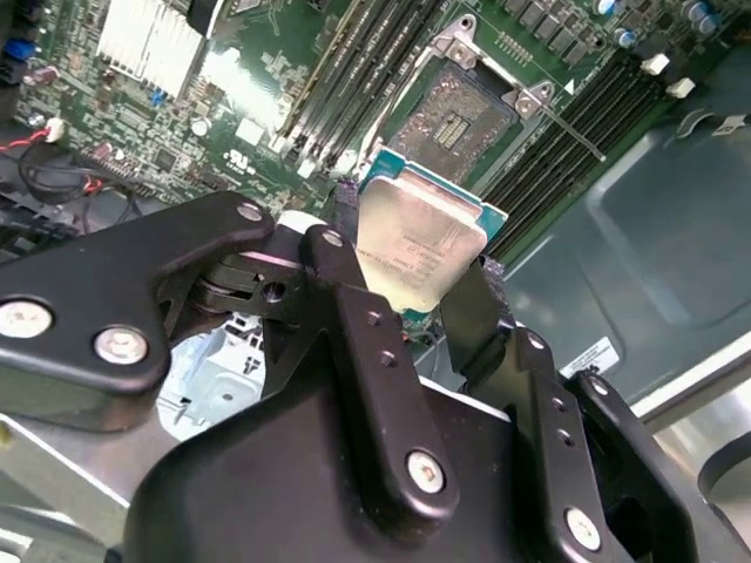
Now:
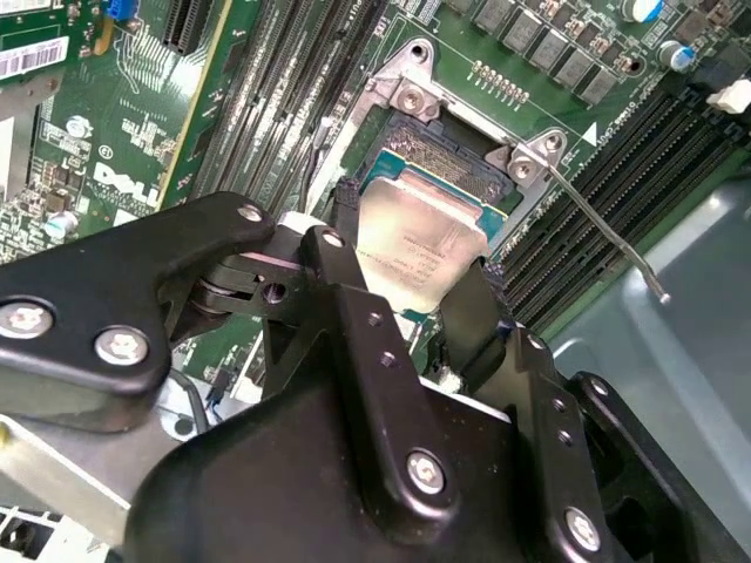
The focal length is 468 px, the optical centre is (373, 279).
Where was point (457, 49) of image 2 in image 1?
[490, 23]
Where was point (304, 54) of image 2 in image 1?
[394, 18]
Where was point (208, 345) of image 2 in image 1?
hidden
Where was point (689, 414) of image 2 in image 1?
[619, 259]
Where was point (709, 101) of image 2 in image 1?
[641, 67]
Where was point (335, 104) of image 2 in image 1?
[409, 53]
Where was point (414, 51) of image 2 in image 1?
[463, 22]
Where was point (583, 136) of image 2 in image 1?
[565, 87]
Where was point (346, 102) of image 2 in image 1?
[416, 53]
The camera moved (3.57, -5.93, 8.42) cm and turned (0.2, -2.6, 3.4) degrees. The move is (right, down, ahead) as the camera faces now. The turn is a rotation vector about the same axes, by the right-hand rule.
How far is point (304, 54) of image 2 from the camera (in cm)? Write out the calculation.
In image 1: (394, 18)
Lens distortion: small
Corrected for the turn = (394, 18) rotated by (-0.2, 2.6, -3.4) degrees = (400, 18)
Shift in x = 400 - 304 = 96 px
Pixels from centre = 400 - 373 = 27 px
Depth = (focal length * move right - pixels from centre * move ahead) / shift = (468 * 3.57 - 27 * 8.42) / 96 = (1670.76 - 227.34) / 96 = 1443.42 / 96 = 15.0 cm
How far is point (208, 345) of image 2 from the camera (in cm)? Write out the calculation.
In image 1: hidden, so can't triangulate
Depth: about 22.9 cm
